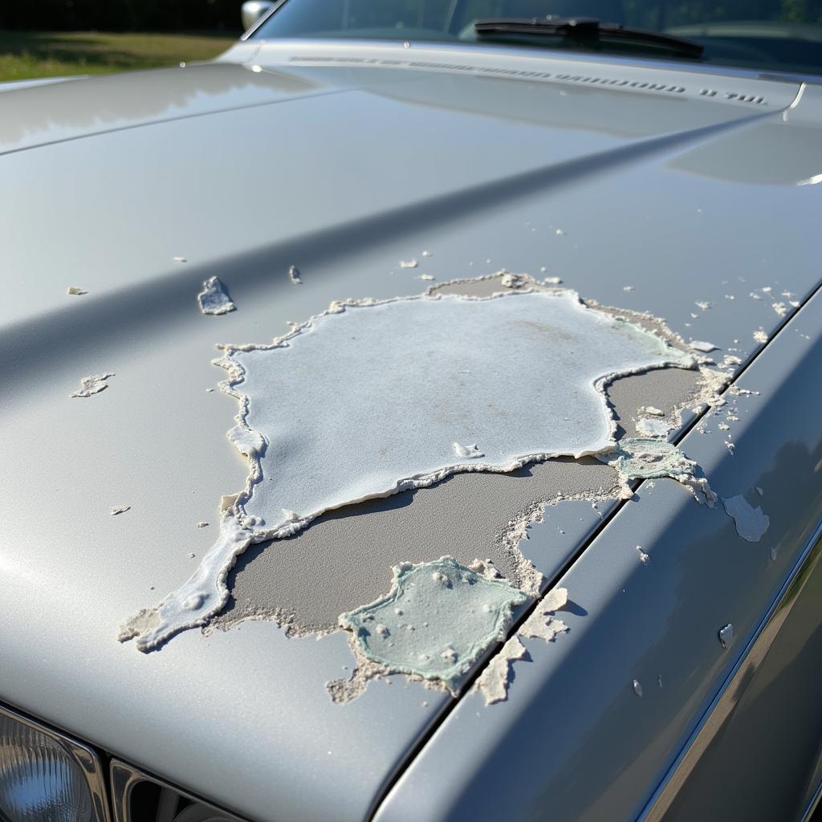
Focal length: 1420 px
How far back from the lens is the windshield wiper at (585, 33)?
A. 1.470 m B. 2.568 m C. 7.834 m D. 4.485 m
B. 2.568 m
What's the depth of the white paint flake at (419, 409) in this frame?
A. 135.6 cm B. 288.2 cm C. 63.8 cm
A. 135.6 cm
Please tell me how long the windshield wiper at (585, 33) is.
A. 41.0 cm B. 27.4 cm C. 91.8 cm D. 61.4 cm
A. 41.0 cm
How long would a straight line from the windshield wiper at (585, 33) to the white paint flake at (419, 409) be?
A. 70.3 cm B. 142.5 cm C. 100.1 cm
B. 142.5 cm
